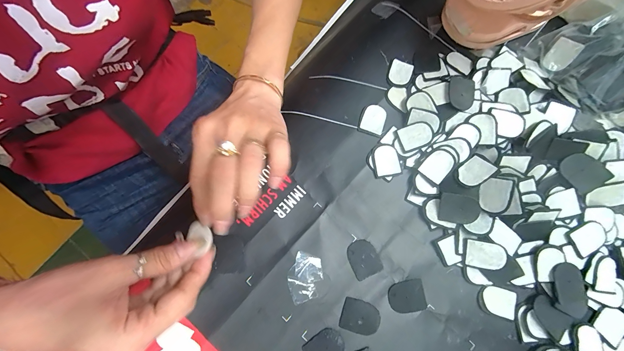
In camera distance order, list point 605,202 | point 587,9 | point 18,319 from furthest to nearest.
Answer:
point 587,9, point 605,202, point 18,319

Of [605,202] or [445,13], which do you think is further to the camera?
[445,13]

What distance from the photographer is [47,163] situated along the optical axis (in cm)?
33.0

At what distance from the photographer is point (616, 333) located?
242 millimetres

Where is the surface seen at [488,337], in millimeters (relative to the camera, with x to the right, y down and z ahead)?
(160, 148, 244)

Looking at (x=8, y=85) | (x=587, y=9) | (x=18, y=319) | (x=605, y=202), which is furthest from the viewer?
(x=587, y=9)

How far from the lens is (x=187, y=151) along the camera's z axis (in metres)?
0.384

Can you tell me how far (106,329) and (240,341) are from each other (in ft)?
0.376

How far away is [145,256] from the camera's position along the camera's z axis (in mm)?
196

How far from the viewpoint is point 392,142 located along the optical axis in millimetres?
281

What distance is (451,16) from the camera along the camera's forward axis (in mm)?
296

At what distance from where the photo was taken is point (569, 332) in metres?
0.236

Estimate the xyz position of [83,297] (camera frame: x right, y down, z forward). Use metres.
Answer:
(-0.143, 0.076, 0.168)

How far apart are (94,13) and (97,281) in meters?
0.198

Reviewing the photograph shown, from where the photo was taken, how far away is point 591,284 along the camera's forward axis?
0.243 metres

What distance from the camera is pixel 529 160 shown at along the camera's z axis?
0.806 feet

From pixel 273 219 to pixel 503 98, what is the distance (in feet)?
0.852

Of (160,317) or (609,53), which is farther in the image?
(609,53)

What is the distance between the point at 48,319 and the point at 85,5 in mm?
215

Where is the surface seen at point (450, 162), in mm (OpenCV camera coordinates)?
(136, -13, 263)

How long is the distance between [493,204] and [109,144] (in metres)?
0.437

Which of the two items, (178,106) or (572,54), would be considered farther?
(178,106)

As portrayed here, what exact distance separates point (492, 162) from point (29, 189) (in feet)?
1.863
